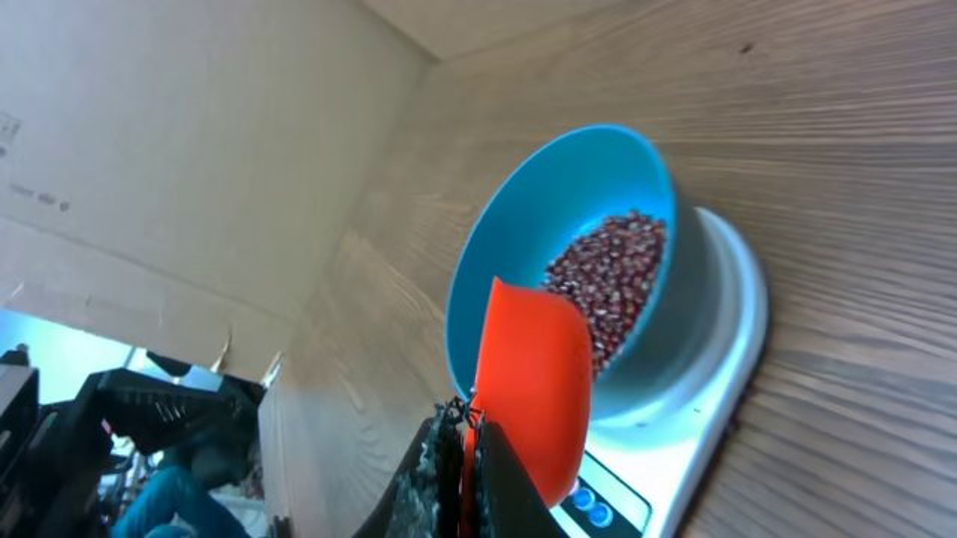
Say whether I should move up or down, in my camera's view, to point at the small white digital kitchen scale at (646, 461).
down
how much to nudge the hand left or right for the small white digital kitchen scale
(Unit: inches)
3.5 right
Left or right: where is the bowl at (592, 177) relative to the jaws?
right
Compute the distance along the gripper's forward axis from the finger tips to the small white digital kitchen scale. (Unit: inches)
4.6
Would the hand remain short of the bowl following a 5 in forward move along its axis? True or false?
True
